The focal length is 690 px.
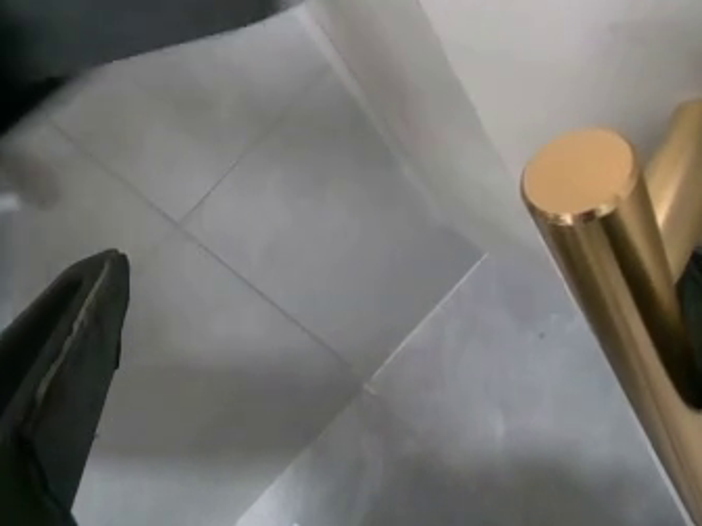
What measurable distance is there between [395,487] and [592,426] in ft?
0.799

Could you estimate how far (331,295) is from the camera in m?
0.769

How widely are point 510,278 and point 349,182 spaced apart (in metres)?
0.311

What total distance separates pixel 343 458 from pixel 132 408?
0.294 m

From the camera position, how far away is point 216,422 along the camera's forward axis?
2.621 feet

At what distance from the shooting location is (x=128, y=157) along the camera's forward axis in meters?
0.569

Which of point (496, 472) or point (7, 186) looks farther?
point (496, 472)

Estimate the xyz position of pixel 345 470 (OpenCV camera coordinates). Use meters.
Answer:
(-0.007, 0.268, 0.882)

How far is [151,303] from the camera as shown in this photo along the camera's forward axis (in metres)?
0.667

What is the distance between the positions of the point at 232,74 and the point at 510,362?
0.483 meters

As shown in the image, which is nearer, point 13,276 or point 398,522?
point 13,276

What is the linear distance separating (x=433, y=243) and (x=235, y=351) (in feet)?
0.839

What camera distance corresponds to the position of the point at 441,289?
847 mm

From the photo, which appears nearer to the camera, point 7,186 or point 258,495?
point 7,186

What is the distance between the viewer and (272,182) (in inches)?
25.49

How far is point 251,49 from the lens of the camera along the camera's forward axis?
563 mm

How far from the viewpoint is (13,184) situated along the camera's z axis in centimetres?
54.6

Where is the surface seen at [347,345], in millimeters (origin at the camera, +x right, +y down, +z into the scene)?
(-4, 99, 827)

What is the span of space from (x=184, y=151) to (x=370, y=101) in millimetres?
179

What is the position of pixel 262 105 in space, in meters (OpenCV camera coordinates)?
(-0.077, -0.136, 0.596)

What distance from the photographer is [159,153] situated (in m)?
0.578
